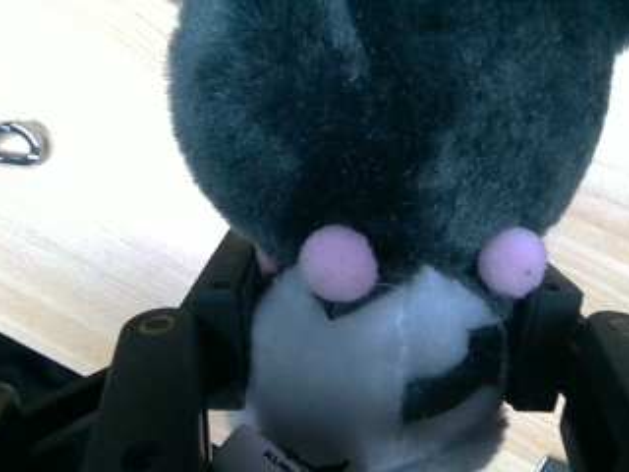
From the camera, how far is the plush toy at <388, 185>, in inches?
It's 2.4 in away.

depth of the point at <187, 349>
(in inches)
It's about 2.6 in away.

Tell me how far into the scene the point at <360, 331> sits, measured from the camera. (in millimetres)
Roughly 69 mm from the viewpoint.

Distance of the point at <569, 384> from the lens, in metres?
Somewhere near 0.073 m.

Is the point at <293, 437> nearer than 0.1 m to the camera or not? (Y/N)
Y.

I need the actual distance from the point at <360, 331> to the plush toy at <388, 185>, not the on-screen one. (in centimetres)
They're about 2.4 cm apart.

